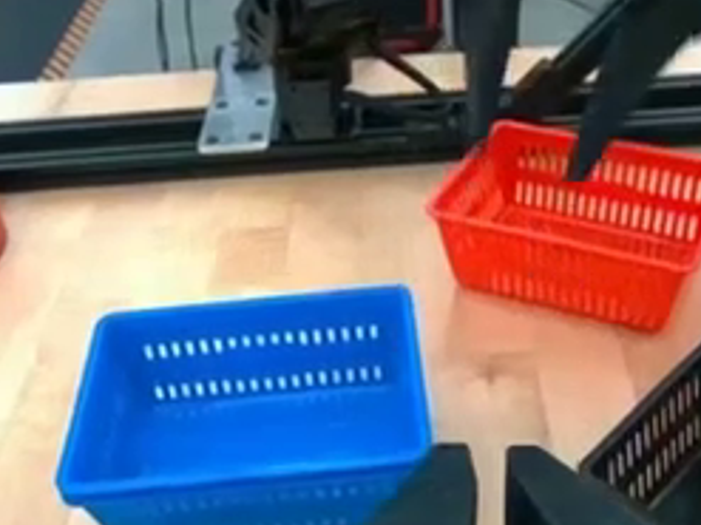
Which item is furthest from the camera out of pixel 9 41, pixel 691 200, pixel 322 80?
pixel 9 41

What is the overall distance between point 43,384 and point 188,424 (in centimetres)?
9.7

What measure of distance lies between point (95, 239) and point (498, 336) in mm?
281

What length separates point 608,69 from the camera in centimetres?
31.2

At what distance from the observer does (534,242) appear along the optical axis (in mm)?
490

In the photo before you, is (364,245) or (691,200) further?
(364,245)

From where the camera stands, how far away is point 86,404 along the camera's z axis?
0.401 metres

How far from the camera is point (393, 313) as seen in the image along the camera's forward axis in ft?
1.484

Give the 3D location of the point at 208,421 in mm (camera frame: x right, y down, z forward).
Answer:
(-72, 82, 471)

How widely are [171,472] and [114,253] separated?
0.676 feet

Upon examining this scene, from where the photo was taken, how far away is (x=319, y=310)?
454 mm

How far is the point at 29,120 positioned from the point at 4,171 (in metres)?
0.078

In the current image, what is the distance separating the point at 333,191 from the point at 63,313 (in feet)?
0.649

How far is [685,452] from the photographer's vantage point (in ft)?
1.377

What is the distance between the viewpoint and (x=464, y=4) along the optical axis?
0.309m

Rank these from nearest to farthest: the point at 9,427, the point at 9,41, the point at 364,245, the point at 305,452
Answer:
1. the point at 305,452
2. the point at 9,427
3. the point at 364,245
4. the point at 9,41

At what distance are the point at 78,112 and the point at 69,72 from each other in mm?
2230

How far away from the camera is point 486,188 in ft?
1.860

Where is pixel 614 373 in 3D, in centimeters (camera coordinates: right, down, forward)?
(14.0, 5.9, 47.6)

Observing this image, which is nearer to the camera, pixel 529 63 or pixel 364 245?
pixel 364 245

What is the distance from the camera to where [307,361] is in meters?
0.468

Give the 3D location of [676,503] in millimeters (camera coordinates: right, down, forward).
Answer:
(148, 110, 402)

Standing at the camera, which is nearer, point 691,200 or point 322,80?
point 691,200
